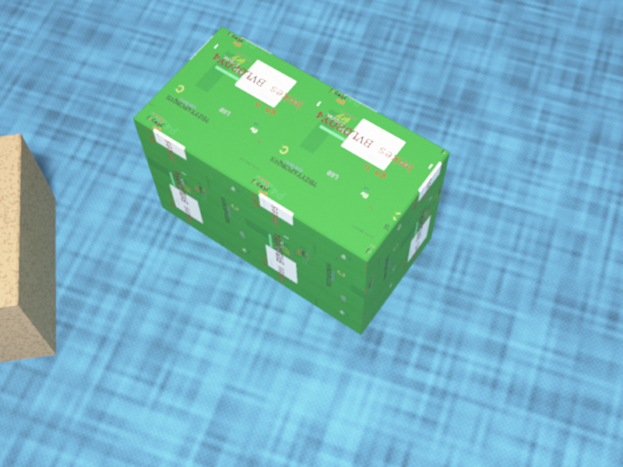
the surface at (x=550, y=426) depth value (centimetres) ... 38.7
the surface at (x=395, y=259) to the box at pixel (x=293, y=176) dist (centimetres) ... 6.1
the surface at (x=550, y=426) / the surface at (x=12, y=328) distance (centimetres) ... 23.6
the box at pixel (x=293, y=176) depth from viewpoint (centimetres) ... 35.9
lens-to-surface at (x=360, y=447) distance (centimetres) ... 38.4
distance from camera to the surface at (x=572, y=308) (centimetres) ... 41.3
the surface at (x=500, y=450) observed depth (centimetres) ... 38.3
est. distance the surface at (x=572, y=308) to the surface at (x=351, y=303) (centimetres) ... 10.9
